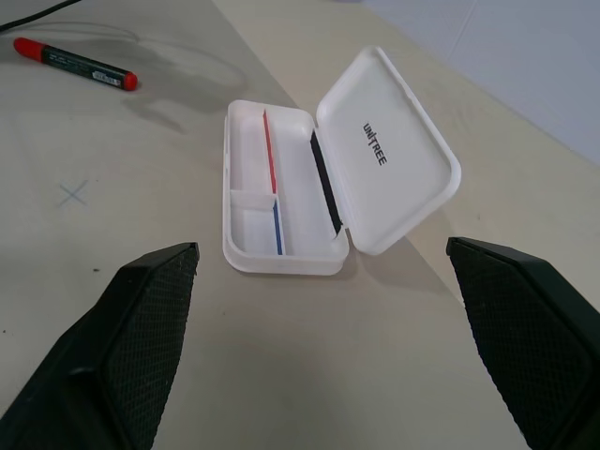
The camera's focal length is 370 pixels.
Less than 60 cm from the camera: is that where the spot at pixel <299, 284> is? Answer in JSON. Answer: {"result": true}
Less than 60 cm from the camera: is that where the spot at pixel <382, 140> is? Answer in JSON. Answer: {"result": true}
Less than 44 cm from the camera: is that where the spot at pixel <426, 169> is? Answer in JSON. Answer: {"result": true}
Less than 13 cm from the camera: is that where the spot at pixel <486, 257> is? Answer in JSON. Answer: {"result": true}
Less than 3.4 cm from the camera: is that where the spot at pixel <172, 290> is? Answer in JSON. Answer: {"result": false}
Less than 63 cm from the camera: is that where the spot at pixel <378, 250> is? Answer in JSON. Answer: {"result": true}
